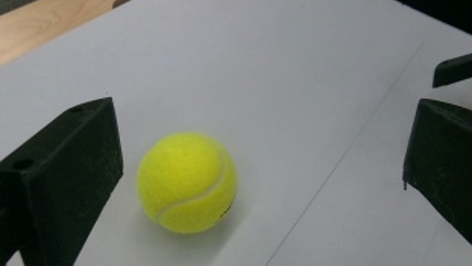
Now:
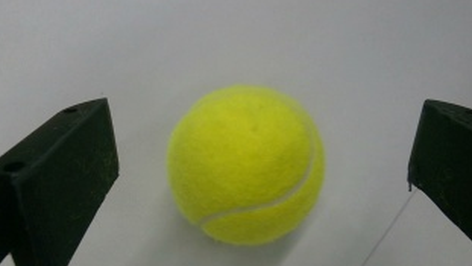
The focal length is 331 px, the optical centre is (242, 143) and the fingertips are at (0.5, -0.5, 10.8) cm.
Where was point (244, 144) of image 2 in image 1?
[179, 162]
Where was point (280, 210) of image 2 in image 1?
[204, 202]
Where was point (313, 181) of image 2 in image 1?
[225, 185]
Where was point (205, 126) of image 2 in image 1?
[157, 155]
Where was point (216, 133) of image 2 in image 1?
[163, 158]
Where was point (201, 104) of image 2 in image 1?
[155, 144]
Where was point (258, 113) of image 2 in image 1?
[188, 145]
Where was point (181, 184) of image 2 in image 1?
[145, 192]
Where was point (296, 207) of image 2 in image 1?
[214, 200]
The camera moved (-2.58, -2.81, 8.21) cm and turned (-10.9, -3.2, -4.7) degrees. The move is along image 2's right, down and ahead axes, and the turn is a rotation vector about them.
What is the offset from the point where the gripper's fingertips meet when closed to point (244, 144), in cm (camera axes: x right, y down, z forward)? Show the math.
Match in image 1: (179, 162)
Lens distortion: small
With the camera's turn undone = (179, 162) rotated by (10.9, 3.2, 4.7) degrees = (199, 94)
Shift in y = 94 − 144 = -50 px
Pixels from centre = 94 − 143 = -49 px
Depth = (focal length × move down − pixels from centre × move ahead) ÷ shift = (331 × (-2.81) − (-49) × 8.21) ÷ (-50) = (-930.11 − (-402.29)) ÷ (-50) = -527.82 ÷ (-50) = 10.6 cm
Right of the camera = (x − centre x) × depth ÷ focal length = (244 − 242) × 10.6 ÷ 331 = 0.1 cm
Down from the camera = (y − centre y) × depth ÷ focal length = (144 − 143) × 10.6 ÷ 331 = 0.0 cm
Offset = (right, down, depth) − fingertips = (0.1, 0.0, 10.6) − (0.5, -0.5, 10.8) = (-0.4, 0.5, -0.2) cm
Between the fingers? yes
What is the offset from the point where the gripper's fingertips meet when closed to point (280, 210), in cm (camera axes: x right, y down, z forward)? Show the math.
Match in image 1: (204, 202)
Lens distortion: small
With the camera's turn undone = (204, 202) rotated by (10.9, 3.2, 4.7) degrees = (221, 136)
Shift in y = 136 − 210 = -74 px
Pixels from centre = 136 − 143 = -7 px
Depth = (focal length × move down − pixels from centre × move ahead) ÷ shift = (331 × (-2.81) − (-7) × 8.21) ÷ (-74) = (-930.11 − (-57.47)) ÷ (-74) = -872.64 ÷ (-74) = 11.8 cm
Right of the camera = (x − centre x) × depth ÷ focal length = (280 − 242) × 11.8 ÷ 331 = 1.4 cm
Down from the camera = (y − centre y) × depth ÷ focal length = (210 − 143) × 11.8 ÷ 331 = 2.4 cm
Offset = (right, down, depth) − fingertips = (1.4, 2.4, 11.8) − (0.5, -0.5, 10.8) = (0.9, 2.9, 1.0) cm
Between the fingers? no
